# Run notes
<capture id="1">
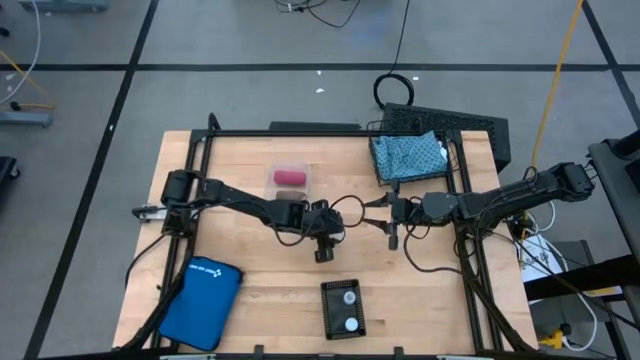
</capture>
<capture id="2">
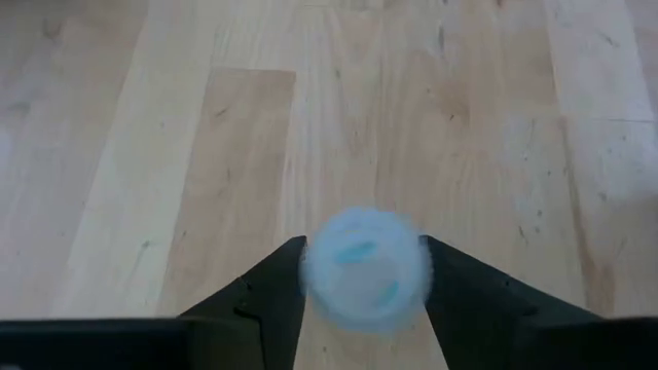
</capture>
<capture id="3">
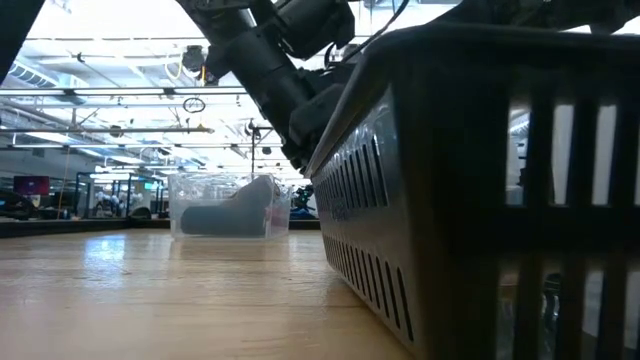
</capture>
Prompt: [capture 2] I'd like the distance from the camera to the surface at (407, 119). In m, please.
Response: 0.171

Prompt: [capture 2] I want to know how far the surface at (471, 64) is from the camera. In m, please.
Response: 0.180

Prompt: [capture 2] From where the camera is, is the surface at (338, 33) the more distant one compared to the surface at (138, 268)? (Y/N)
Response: Y.

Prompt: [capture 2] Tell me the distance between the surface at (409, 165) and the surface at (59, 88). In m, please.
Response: 0.193

